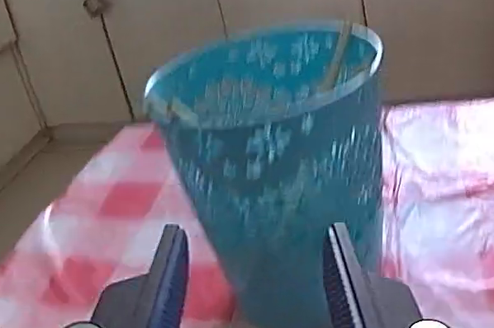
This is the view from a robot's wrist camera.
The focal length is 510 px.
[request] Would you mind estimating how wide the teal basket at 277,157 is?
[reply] 0.106 m
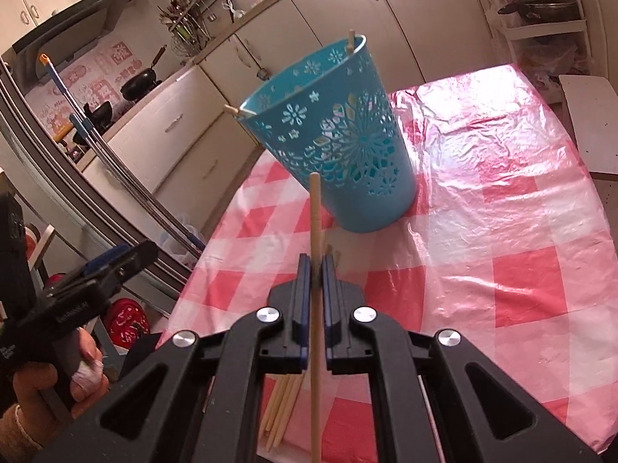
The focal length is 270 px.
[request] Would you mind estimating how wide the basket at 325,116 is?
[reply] 0.100 m
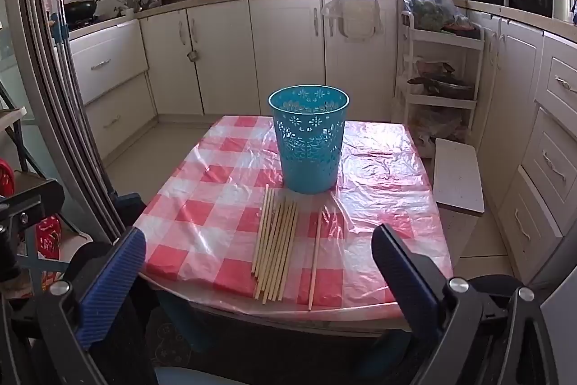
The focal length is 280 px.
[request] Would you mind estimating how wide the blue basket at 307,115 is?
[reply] 0.108 m
